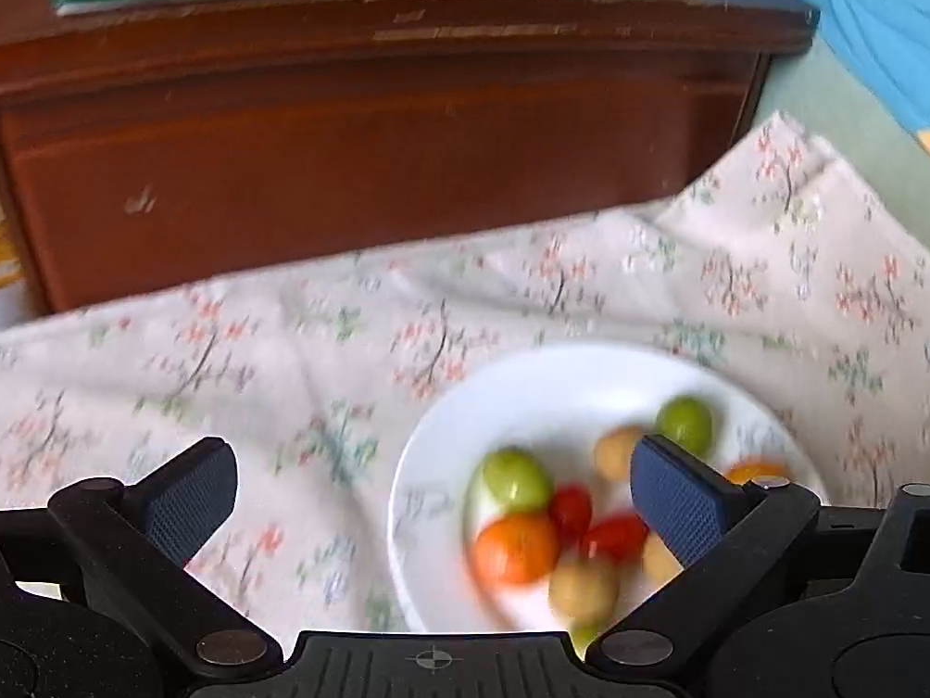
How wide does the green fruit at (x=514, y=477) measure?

2.3 centimetres

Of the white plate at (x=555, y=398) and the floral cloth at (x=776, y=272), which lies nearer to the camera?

the white plate

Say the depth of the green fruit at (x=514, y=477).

26.8 centimetres

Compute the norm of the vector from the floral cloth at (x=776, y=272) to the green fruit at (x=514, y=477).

25.2 centimetres

